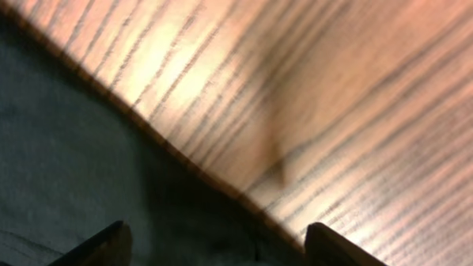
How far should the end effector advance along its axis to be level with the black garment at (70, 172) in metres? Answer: About 0.036 meters.
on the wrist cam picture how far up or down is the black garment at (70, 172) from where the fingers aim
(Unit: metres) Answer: Up by 0.005 meters.
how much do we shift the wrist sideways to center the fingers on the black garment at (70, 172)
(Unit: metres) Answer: Left by 0.073 meters.
